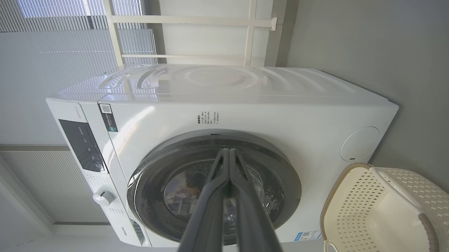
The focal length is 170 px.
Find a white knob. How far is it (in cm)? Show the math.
Position in the image: (103, 197)
Edges: (97, 190), (110, 203)
Size in pixels = sqrt((110 - 97)**2 + (203 - 190)**2) = 18 px
Actual size ~ 5.2 cm
Depth = focal length * actual size / size in pixels = 170 * 5.2 / 18 = 49.1 cm
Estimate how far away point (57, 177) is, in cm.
139.3
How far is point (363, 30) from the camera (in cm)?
48.5
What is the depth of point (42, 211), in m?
1.593
